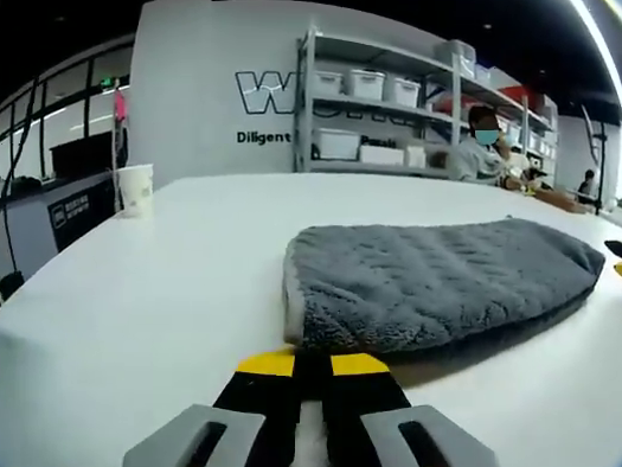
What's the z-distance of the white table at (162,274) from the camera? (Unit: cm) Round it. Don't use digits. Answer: twenty centimetres
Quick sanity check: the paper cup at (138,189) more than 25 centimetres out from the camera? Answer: yep
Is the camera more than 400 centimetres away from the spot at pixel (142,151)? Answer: nope
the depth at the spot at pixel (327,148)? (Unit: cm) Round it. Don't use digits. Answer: two hundred thirteen centimetres
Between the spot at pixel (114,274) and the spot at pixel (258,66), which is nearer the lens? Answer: the spot at pixel (114,274)
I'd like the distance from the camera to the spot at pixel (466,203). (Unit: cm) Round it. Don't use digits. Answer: fifty-five centimetres
